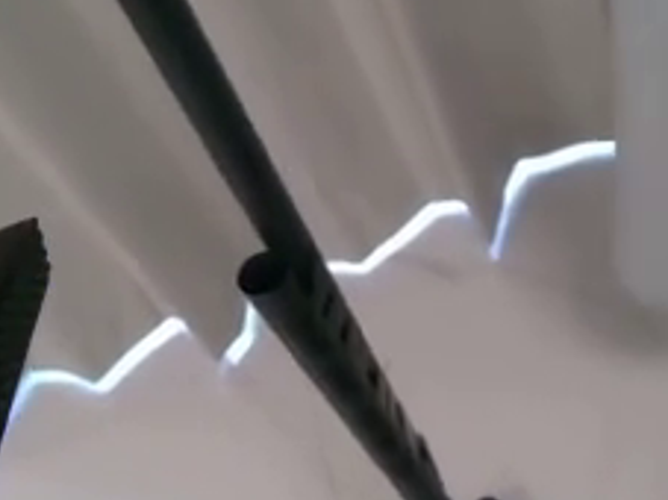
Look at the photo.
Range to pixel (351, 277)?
4.6 feet.

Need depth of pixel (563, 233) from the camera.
4.3 feet.

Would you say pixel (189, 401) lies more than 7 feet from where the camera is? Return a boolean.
False

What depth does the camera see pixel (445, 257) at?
4.5 feet.

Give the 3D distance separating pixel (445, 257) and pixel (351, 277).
0.5 feet.

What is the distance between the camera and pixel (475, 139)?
4.2 feet.

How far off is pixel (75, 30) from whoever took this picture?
3.5 feet.

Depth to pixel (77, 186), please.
3.7 feet.

